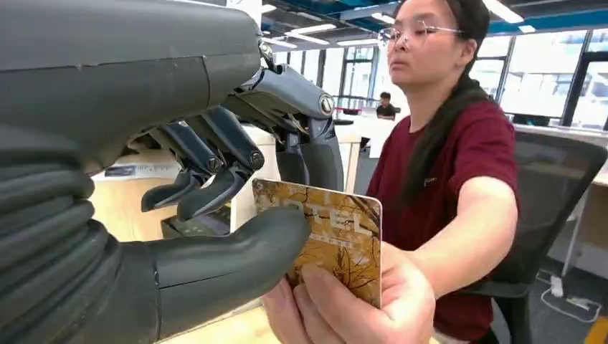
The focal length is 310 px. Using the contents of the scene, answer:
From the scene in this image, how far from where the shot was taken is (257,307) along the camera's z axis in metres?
0.417

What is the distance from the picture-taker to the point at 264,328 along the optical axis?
1.261 ft

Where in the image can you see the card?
[330,240]
